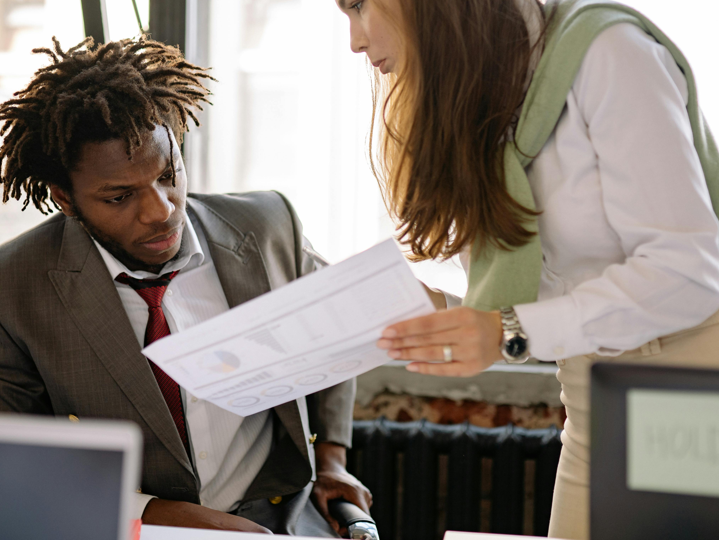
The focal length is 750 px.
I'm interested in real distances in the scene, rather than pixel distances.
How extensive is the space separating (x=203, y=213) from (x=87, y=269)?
11.0 inches

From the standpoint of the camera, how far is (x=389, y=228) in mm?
2238

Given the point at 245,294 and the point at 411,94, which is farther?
the point at 245,294

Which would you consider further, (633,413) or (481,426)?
(481,426)

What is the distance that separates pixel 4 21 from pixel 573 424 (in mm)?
2106

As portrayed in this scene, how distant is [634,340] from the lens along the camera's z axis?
0.96 meters

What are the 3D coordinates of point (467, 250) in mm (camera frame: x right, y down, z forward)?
(172, -32, 1200)

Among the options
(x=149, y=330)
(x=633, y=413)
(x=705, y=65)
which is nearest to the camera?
(x=633, y=413)

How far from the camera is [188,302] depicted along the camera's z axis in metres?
1.49

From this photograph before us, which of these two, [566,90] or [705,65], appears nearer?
[566,90]

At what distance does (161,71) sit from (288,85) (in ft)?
2.47

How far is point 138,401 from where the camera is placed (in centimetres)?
136

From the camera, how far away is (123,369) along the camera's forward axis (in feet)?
4.48

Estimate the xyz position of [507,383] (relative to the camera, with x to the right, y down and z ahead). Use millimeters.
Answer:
(410, 313, 2092)

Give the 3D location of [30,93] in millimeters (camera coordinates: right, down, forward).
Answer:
(-646, -346, 1436)

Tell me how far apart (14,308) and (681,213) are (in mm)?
1143

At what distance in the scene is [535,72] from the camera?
1004 millimetres

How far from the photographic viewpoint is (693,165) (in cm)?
91

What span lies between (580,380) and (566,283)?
0.53 feet

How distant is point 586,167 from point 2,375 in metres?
1.09

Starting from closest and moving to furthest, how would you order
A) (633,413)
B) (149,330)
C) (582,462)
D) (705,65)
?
(633,413), (582,462), (149,330), (705,65)

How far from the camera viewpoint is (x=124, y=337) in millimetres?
1377

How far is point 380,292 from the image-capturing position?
856mm
